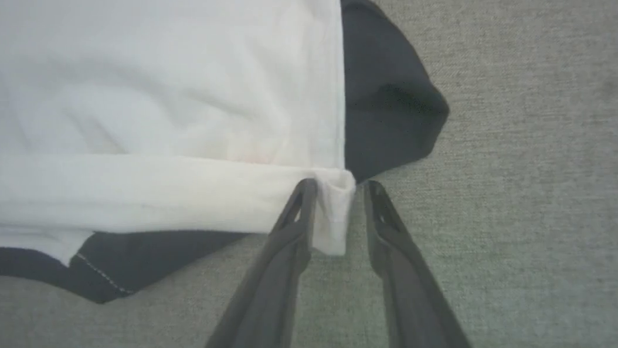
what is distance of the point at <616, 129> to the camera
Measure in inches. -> Close to 3.5 inches.
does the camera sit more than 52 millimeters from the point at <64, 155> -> yes
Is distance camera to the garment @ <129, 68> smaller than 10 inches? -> yes
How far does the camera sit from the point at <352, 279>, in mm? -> Close to 107 millimeters.
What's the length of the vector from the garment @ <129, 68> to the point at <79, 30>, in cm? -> Estimated: 3.7 centimeters.
